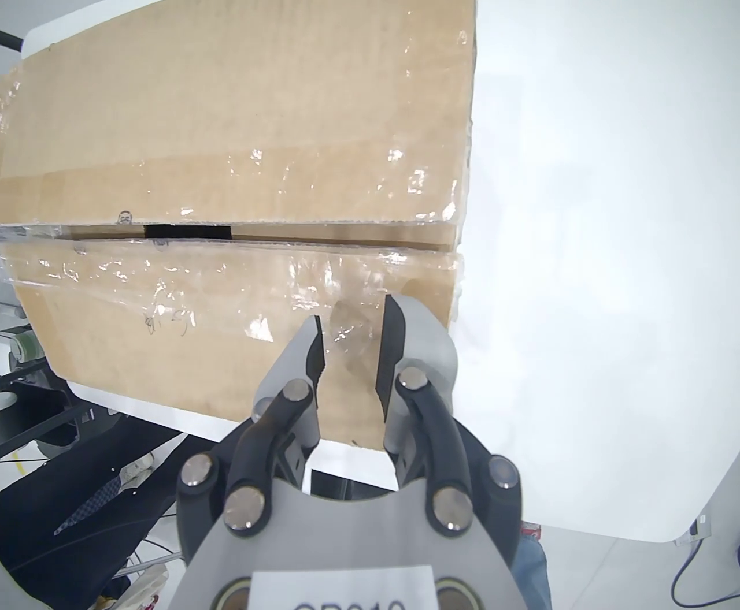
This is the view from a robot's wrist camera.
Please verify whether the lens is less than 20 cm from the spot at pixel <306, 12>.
yes
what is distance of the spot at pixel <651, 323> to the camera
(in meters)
0.251 m
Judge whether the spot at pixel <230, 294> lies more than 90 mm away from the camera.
yes
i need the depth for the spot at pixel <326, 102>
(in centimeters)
10.9 cm
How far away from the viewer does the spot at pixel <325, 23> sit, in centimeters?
10.5 cm
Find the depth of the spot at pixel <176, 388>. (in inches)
7.3 in
